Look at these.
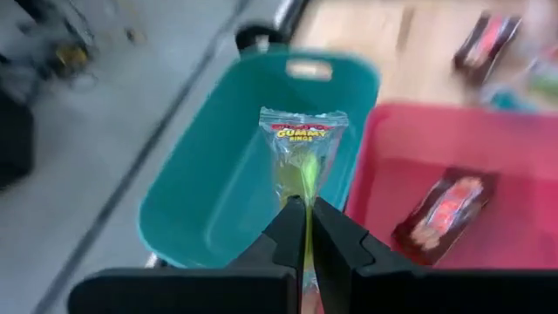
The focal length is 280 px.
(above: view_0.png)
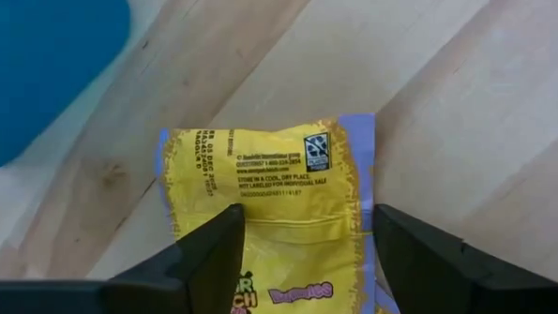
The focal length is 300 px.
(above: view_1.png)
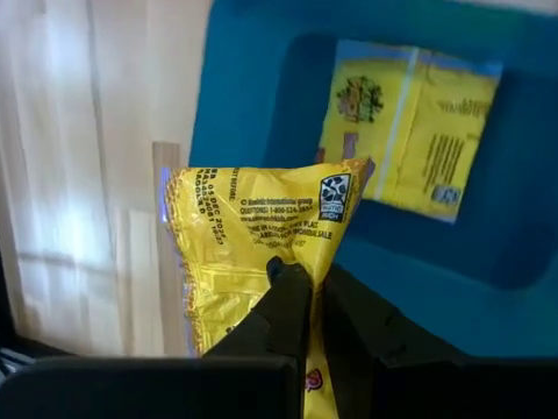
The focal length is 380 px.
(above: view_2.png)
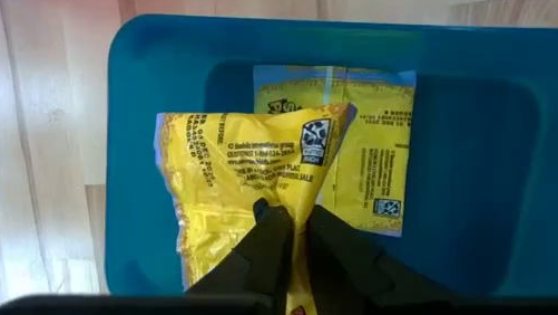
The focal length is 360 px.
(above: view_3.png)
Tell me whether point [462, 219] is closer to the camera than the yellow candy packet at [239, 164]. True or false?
False

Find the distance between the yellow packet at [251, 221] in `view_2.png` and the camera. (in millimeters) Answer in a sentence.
Relative to the camera, the yellow packet at [251, 221] in `view_2.png` sits at a depth of 107 millimeters.

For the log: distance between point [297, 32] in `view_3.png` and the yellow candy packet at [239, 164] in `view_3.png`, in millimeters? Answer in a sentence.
Measured in 3D, the distance from point [297, 32] in `view_3.png` to the yellow candy packet at [239, 164] in `view_3.png` is 57 millimeters.

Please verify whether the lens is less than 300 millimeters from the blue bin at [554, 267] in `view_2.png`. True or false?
True

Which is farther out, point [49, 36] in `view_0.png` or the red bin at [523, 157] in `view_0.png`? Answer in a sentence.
Given point [49, 36] in `view_0.png` and the red bin at [523, 157] in `view_0.png`, the farther one from the lens is point [49, 36] in `view_0.png`.

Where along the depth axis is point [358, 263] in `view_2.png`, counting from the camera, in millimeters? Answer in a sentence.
In camera coordinates, point [358, 263] in `view_2.png` has a depth of 224 millimeters.

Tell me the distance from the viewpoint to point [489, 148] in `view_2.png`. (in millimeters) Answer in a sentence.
Point [489, 148] in `view_2.png` appears at a camera distance of 186 millimeters.

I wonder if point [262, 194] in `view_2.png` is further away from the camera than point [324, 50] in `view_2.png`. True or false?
False

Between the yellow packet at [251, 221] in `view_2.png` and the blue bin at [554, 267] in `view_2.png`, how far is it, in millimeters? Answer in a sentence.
A string stretched from the blue bin at [554, 267] in `view_2.png` to the yellow packet at [251, 221] in `view_2.png` would measure 171 millimeters.

